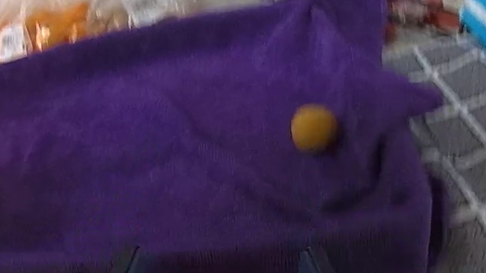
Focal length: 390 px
For the small yellow-brown round fruit at (313, 123), the width is 0.024 m.
From the lens, the small yellow-brown round fruit at (313, 123) is about 0.190 m away.
In camera coordinates, the purple towel at (153, 136) has a depth of 0.229 m.
